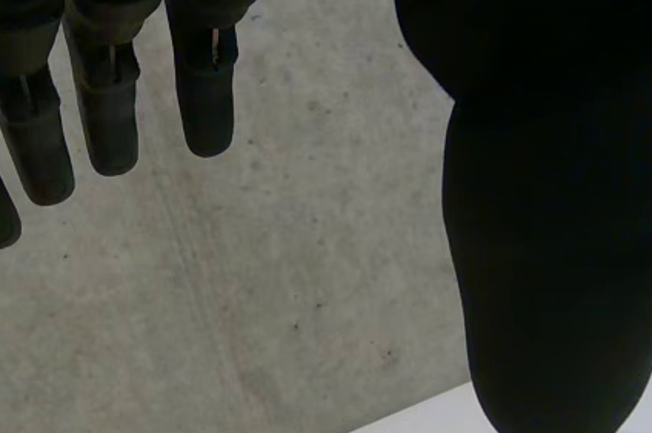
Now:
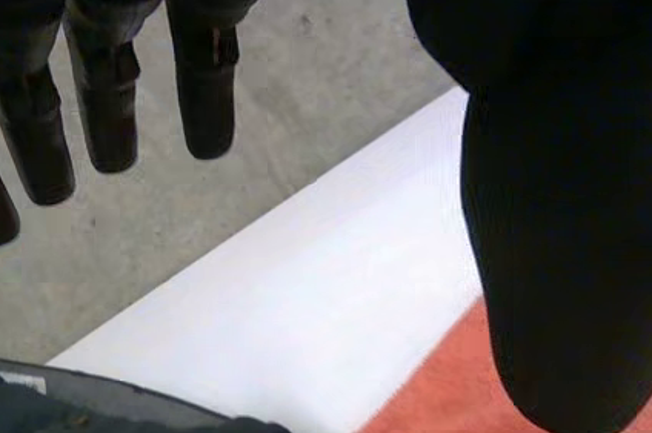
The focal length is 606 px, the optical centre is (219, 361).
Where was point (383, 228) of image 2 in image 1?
out of view
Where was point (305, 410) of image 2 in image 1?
out of view
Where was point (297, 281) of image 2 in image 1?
out of view
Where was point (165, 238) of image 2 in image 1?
out of view
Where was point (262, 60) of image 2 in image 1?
[253, 351]
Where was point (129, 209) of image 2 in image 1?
out of view
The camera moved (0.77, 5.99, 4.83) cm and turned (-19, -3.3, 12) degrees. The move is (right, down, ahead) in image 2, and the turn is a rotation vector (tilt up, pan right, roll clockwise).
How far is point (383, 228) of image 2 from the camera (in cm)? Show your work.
Match in image 1: out of view, so can't triangulate
Depth by eye ≈ 48.0 cm
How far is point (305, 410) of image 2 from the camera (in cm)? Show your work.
Match in image 1: out of view, so can't triangulate
Depth by eye ≈ 34.0 cm
